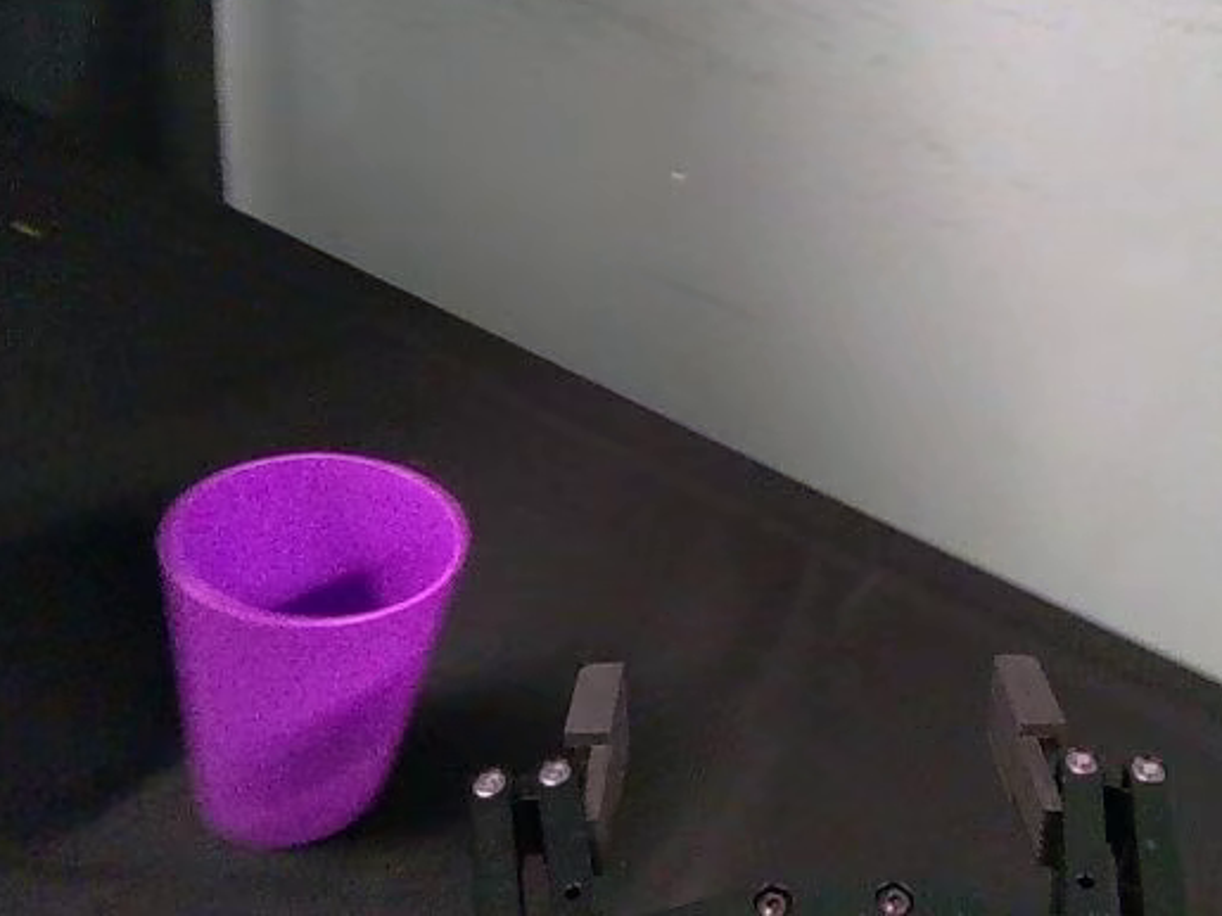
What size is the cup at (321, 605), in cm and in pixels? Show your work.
Actual size ≈ 10.0 cm
Opposite edges: (304, 455), (346, 825)
Size in the image = sqrt((346 - 304)^2 + (825 - 455)^2) = 372 px
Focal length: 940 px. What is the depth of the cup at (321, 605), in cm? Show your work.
Distance = focal length * actual size / size in the image = 940 * 10.0 / 372 = 25.3 cm
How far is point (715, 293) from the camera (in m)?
0.787
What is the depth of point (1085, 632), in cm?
40.6
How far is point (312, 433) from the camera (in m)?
0.397
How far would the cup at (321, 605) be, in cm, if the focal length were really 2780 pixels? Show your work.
Distance = focal length * actual size / size in the image = 2780 * 10.0 / 372 = 74.7 cm
